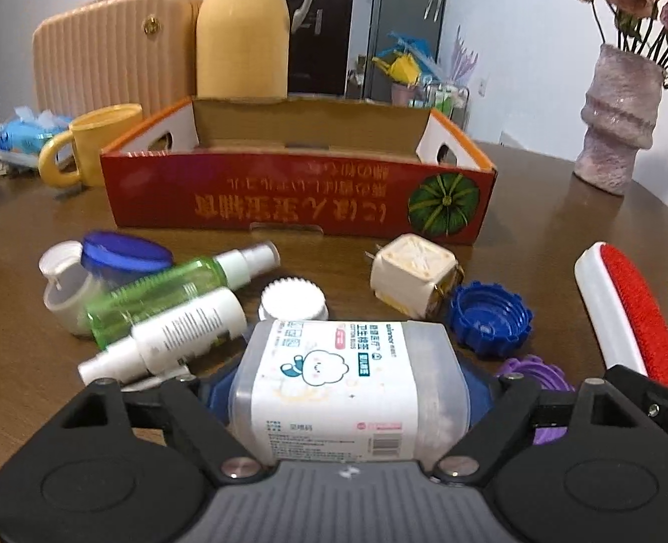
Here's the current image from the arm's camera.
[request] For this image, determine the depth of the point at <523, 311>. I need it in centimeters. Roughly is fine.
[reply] About 21 centimeters
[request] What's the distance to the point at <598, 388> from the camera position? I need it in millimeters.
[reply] About 80 millimeters
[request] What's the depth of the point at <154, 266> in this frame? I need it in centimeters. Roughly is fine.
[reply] About 21 centimeters
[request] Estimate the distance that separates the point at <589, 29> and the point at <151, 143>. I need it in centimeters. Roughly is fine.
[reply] About 115 centimeters
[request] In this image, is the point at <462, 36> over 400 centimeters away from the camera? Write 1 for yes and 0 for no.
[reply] 0
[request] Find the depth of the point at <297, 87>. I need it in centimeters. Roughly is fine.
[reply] About 426 centimeters
